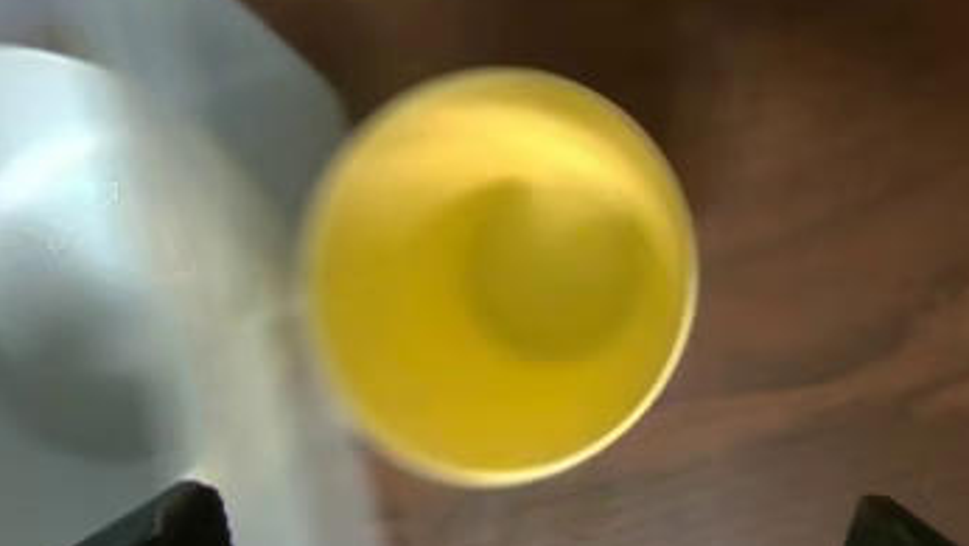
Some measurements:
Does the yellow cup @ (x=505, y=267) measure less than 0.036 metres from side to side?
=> no
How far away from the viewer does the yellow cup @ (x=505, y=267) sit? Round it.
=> around 0.25 metres
